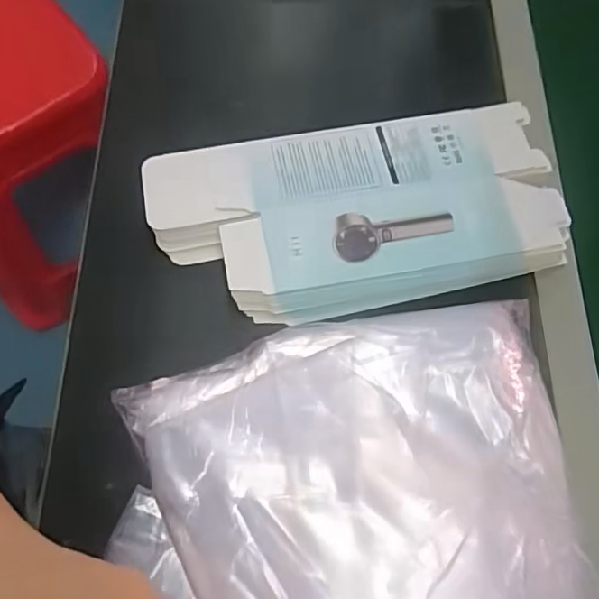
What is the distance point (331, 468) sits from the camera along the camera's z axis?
1.012 ft

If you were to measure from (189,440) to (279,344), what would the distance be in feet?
0.24

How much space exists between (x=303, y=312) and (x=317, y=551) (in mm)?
143

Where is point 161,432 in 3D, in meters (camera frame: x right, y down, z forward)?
(-0.080, 0.077, 0.329)

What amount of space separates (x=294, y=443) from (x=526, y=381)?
14.2cm

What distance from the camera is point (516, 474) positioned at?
0.989ft

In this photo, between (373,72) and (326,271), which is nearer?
(326,271)

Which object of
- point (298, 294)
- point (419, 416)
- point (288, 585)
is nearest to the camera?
point (288, 585)

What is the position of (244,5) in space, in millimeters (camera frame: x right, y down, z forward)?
(-46, -244, 475)

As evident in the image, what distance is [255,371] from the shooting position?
0.33 m

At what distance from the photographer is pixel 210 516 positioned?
30.9 cm

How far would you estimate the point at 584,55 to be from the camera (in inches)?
27.08

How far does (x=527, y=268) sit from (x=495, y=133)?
0.10 meters

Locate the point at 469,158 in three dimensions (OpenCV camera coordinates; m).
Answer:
(0.117, -0.097, 0.393)

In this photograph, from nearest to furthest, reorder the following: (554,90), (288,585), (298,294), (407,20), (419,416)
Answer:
(288,585) → (419,416) → (298,294) → (407,20) → (554,90)

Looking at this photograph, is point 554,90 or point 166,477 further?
point 554,90

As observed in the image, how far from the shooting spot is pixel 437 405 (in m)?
0.32

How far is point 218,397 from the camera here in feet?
1.09

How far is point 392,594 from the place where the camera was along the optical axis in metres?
0.29

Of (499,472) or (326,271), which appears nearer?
(499,472)

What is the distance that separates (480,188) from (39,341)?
0.93 meters

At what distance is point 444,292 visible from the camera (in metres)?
0.38

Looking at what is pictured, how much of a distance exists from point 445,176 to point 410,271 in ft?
0.25
